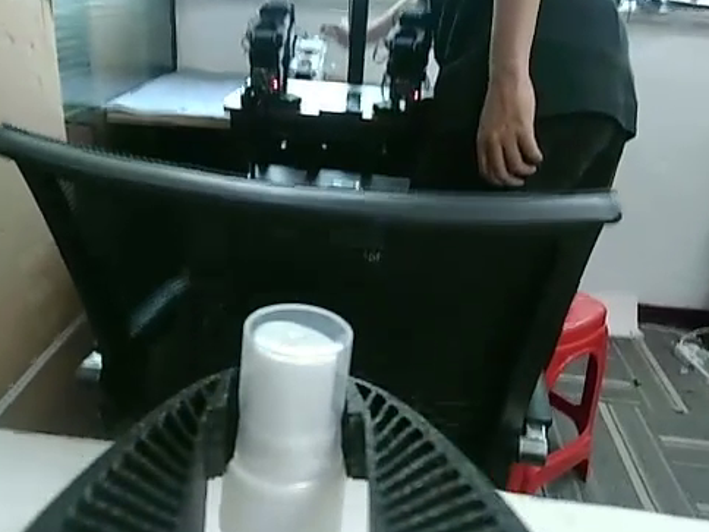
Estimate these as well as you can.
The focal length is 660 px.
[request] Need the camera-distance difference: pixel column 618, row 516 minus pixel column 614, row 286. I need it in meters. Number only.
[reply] -1.70
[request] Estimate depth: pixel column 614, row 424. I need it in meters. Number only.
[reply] 1.72
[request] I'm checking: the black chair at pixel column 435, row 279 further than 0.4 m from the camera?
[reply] yes
